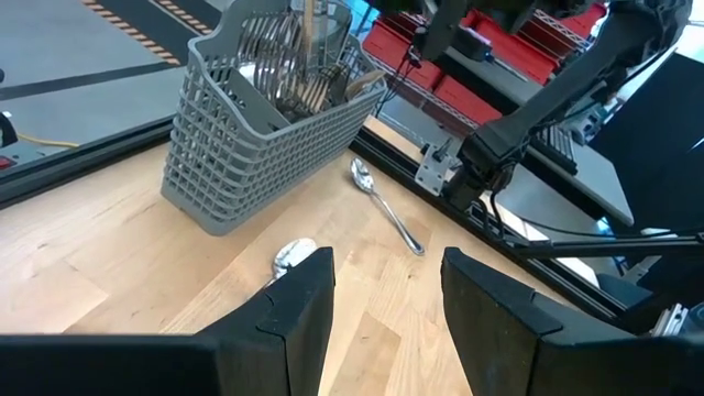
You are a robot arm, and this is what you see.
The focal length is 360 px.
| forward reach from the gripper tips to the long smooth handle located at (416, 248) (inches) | 14.0 |
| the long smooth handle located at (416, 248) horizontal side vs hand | right |
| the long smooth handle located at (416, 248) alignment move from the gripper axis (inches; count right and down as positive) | [3.0, 7.0] |
